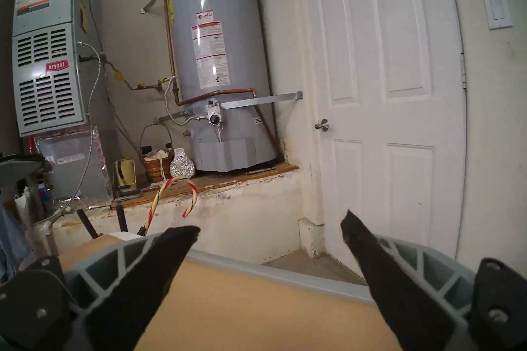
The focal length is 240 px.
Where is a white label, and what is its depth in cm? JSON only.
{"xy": [209, 49], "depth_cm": 138.7}
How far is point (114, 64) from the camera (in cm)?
164.4
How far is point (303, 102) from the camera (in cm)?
142.6
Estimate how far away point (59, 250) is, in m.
1.017
